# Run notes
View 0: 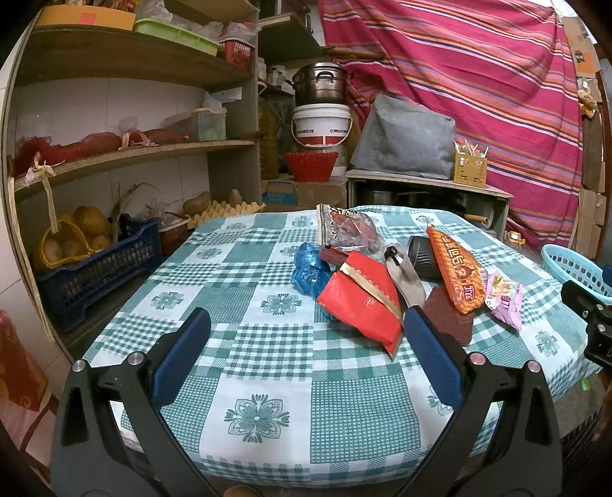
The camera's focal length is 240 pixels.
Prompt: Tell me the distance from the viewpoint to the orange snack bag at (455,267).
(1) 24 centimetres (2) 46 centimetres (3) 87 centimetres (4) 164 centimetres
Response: (1) 24 centimetres

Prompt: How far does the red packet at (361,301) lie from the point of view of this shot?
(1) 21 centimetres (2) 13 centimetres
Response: (1) 21 centimetres

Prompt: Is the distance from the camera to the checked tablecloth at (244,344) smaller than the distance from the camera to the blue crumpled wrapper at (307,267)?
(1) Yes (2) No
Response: (1) Yes

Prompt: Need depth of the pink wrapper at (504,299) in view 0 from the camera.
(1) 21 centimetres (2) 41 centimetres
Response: (1) 21 centimetres

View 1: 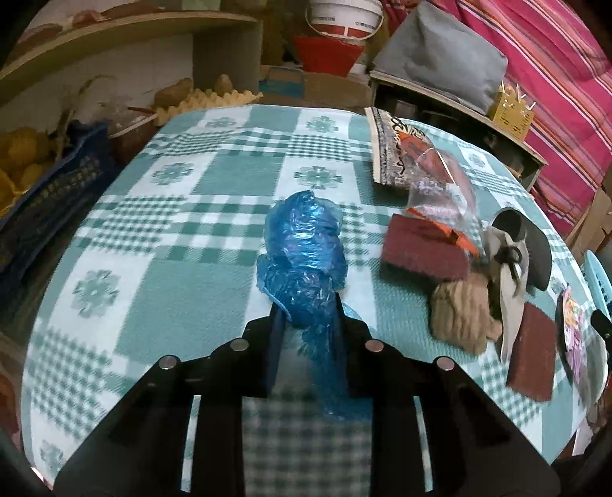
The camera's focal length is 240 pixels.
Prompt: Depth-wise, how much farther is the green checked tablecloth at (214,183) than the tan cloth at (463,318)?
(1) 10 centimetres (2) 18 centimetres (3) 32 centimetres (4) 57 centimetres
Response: (1) 10 centimetres

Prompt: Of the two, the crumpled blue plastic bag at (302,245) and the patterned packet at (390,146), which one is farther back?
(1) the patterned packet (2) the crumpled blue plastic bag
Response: (1) the patterned packet

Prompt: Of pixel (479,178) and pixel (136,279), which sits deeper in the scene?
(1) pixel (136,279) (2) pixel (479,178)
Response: (2) pixel (479,178)

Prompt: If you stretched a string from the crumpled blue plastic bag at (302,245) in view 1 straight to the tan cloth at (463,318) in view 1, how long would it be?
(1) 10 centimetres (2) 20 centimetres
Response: (1) 10 centimetres

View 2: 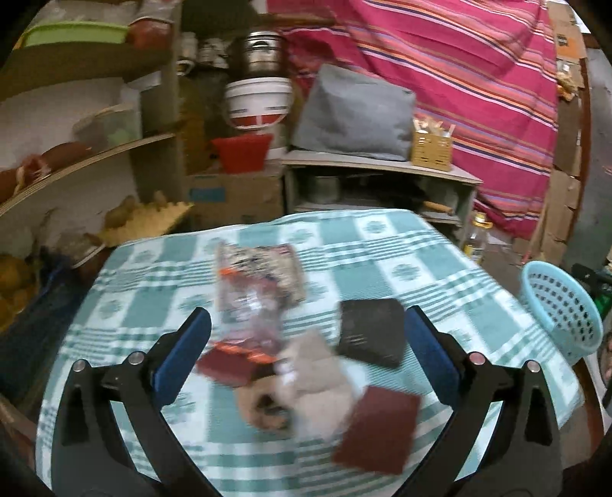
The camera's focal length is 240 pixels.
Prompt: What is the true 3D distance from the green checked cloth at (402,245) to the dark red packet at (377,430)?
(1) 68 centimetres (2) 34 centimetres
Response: (2) 34 centimetres

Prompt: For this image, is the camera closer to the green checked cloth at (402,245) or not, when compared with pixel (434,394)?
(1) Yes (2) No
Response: (2) No

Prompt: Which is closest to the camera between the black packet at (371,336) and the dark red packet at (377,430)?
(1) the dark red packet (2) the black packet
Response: (1) the dark red packet

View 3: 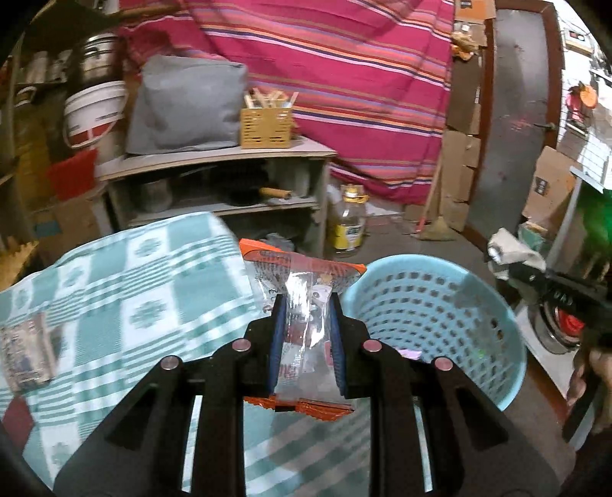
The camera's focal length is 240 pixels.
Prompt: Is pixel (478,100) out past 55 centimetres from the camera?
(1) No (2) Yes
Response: (2) Yes

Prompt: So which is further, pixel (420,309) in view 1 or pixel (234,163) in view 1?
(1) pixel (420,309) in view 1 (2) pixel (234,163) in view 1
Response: (2) pixel (234,163) in view 1

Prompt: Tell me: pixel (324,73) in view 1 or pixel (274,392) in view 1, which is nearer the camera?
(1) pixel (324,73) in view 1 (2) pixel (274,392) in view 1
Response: (2) pixel (274,392) in view 1

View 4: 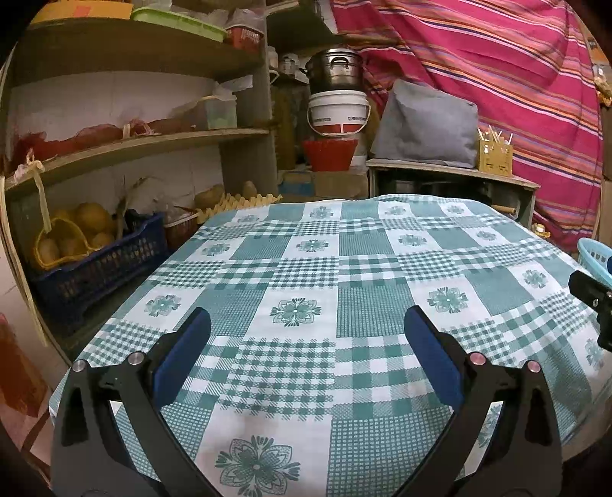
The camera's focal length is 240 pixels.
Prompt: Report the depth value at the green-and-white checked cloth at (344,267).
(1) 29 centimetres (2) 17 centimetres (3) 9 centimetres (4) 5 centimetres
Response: (1) 29 centimetres

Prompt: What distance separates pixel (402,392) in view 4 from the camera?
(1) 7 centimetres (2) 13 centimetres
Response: (2) 13 centimetres

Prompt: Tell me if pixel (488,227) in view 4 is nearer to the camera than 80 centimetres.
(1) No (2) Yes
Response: (2) Yes

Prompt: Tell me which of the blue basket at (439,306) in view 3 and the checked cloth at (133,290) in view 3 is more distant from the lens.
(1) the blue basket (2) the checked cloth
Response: (1) the blue basket

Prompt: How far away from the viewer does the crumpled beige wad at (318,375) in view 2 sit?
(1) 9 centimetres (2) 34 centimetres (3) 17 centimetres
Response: (3) 17 centimetres

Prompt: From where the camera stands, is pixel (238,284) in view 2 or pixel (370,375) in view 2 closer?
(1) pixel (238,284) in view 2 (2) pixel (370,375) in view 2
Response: (2) pixel (370,375) in view 2

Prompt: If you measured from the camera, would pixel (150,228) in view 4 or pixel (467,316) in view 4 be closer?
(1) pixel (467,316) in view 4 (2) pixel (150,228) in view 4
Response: (1) pixel (467,316) in view 4

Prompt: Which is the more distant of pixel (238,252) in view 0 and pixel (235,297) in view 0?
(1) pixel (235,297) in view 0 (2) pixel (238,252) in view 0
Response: (2) pixel (238,252) in view 0

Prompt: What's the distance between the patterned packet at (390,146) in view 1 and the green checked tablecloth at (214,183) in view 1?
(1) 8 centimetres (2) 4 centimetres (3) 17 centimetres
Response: (3) 17 centimetres

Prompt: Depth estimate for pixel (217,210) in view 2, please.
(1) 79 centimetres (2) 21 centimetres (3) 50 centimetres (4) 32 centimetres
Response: (1) 79 centimetres

